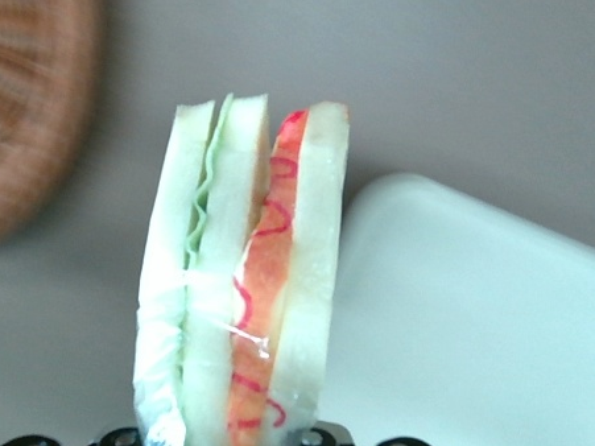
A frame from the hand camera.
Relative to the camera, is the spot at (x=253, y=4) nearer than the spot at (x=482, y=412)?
Yep

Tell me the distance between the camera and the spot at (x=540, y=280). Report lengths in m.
The depth is 0.330 m.

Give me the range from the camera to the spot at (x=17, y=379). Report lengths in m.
0.374 m from the camera.

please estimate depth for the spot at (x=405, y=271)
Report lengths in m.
0.332 m.

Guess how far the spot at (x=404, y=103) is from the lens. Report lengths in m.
It's roughly 0.305 m from the lens.

